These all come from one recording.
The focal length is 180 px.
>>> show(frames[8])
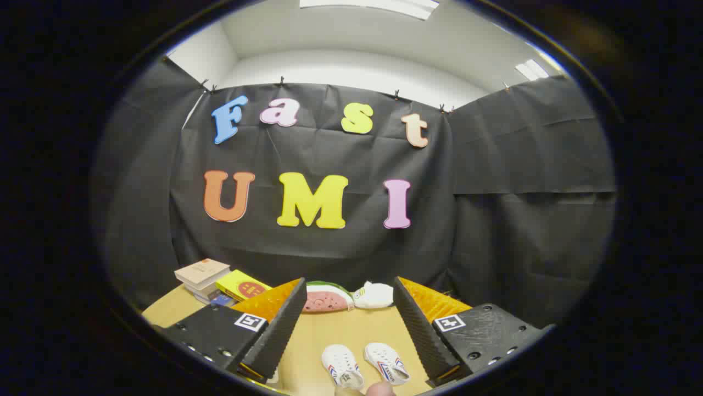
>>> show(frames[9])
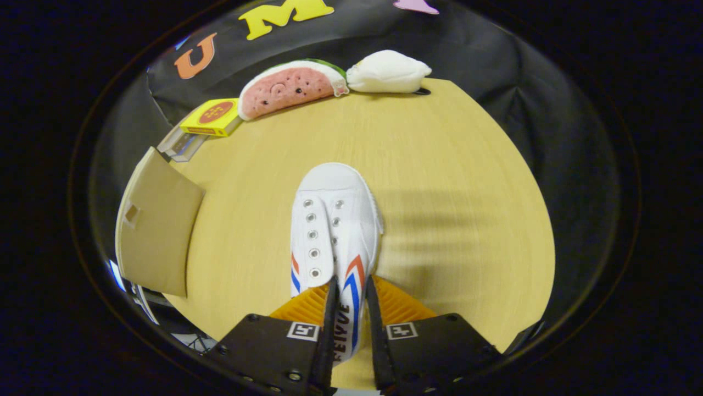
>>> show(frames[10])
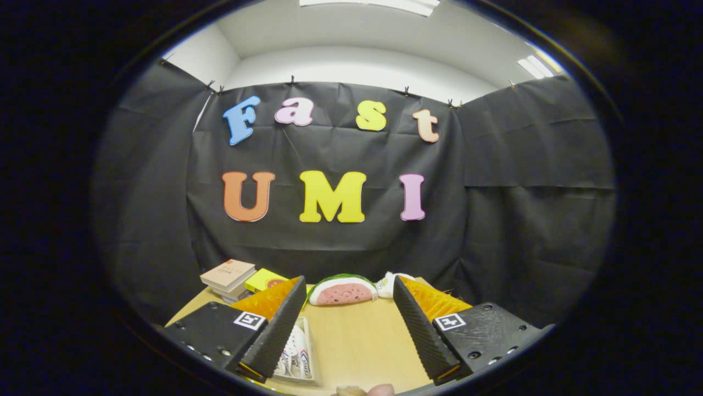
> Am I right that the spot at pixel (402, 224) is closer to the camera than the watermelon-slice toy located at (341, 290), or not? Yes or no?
no
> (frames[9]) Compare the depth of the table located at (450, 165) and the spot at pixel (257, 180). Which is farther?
the spot at pixel (257, 180)
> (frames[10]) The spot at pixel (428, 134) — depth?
108.2 centimetres
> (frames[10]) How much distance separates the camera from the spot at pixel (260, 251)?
85.2 centimetres
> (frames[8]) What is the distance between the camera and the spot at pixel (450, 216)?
105.8 centimetres
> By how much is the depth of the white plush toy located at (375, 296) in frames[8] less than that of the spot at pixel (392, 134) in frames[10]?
42.7 centimetres
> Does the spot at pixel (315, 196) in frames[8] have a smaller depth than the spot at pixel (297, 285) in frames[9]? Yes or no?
no
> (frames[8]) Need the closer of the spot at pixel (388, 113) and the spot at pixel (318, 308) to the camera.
the spot at pixel (318, 308)
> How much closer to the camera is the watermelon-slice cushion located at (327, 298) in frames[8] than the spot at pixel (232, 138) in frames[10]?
27.9 centimetres
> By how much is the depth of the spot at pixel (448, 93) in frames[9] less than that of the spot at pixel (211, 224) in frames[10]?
44.8 centimetres
